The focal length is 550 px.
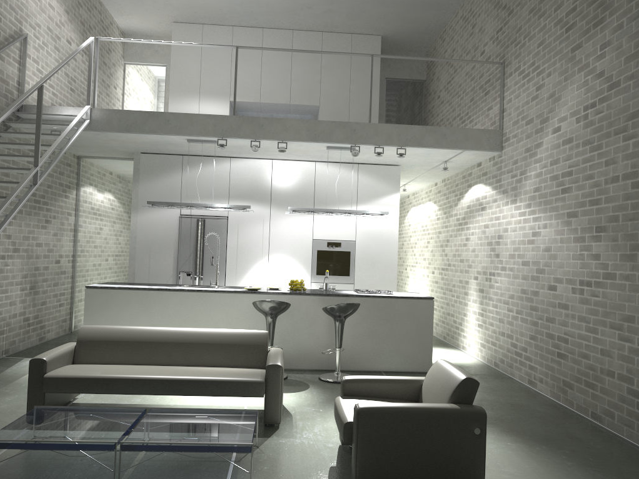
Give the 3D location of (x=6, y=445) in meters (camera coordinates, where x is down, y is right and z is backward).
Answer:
(1.25, -1.90, -3.36)

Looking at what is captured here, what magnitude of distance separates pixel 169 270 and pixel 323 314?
3047mm

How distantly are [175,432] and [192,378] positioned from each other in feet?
3.06

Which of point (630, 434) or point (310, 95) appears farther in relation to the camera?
point (310, 95)

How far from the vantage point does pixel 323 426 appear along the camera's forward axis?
15.6 feet

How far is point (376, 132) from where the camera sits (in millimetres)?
7564

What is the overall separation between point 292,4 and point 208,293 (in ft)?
19.4

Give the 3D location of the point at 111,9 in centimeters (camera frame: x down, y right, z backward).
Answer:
(-439, -397, -1057)

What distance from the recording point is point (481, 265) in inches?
327

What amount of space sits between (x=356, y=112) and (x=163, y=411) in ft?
27.3

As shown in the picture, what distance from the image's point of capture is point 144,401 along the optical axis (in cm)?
534

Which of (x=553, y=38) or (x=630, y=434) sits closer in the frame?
(x=630, y=434)

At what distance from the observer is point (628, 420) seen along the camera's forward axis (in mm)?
4685

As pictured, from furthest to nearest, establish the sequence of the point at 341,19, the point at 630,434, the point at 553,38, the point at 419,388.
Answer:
the point at 341,19
the point at 553,38
the point at 630,434
the point at 419,388

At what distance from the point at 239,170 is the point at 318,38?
13.0 feet

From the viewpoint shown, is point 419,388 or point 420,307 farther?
point 420,307

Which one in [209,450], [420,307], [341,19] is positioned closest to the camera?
[209,450]

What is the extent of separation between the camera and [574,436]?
4.75 metres

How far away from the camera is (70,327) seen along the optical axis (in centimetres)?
933

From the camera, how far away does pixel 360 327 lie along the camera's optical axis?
7.08 m

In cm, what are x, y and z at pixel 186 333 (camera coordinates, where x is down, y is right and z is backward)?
(90, -128, -531)

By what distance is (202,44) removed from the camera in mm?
7446

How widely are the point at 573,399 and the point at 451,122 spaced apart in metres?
5.93
